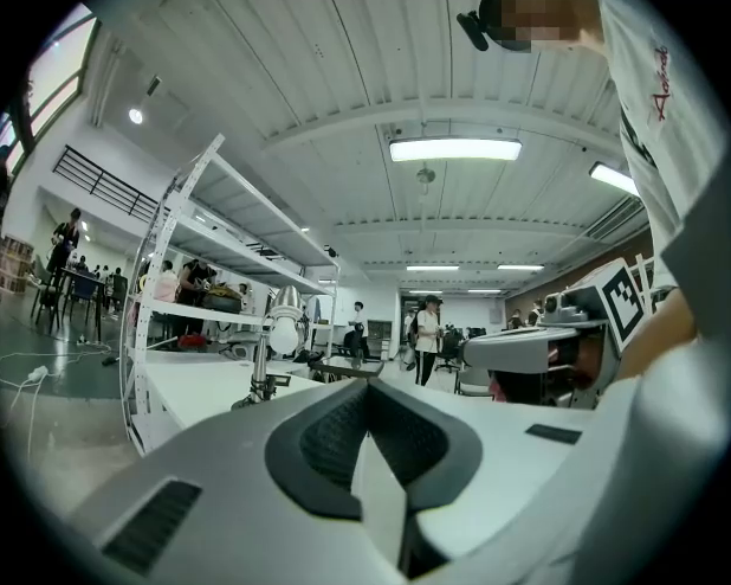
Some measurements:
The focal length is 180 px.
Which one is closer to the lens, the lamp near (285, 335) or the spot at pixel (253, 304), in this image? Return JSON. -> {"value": "lamp near (285, 335)"}
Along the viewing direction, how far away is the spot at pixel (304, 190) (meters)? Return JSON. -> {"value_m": 2.26}
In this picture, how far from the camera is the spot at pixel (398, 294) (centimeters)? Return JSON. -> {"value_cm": 511}
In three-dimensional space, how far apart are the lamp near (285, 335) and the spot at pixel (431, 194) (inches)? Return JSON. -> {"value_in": 103}
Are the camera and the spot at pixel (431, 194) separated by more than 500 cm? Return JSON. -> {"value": false}
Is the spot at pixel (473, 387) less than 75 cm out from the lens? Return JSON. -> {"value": false}
